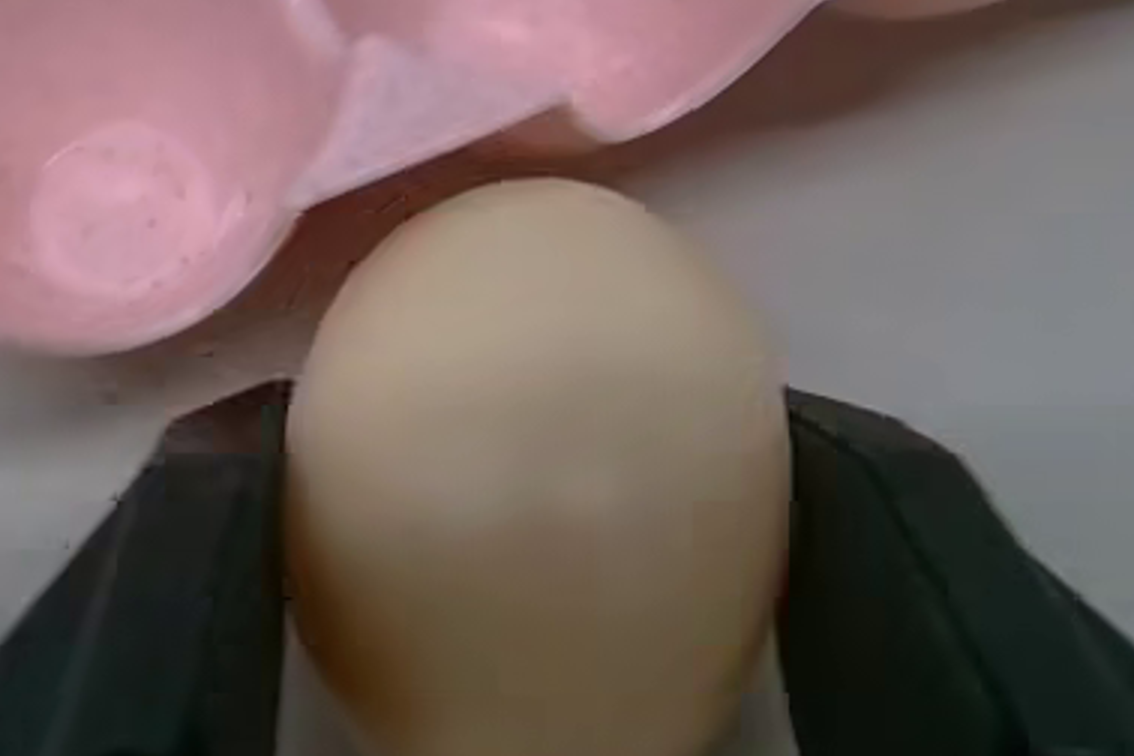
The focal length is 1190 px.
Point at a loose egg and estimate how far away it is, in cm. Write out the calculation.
Pixel: (532, 490)
Opposite edges: (286, 502), (787, 502)
Size in the image = 787 - 286 = 501 px
Real size ≈ 3.6 cm
Depth = focal length · real size / size in the image = 1190 · 3.6 / 501 = 8.6 cm
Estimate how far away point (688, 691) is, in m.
0.083
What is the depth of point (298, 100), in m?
0.103
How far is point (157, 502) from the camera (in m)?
0.080
